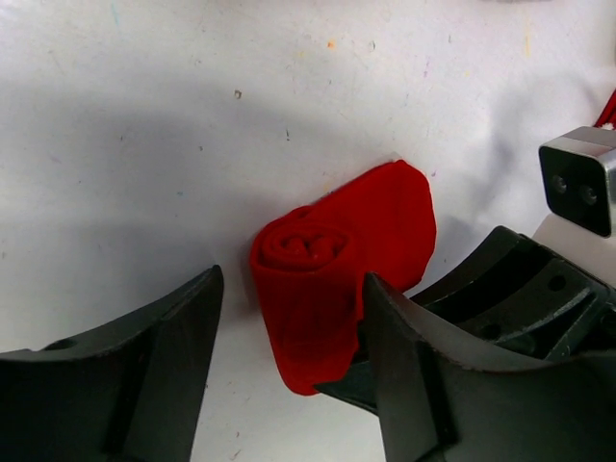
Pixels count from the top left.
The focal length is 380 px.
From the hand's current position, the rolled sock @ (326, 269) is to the right.
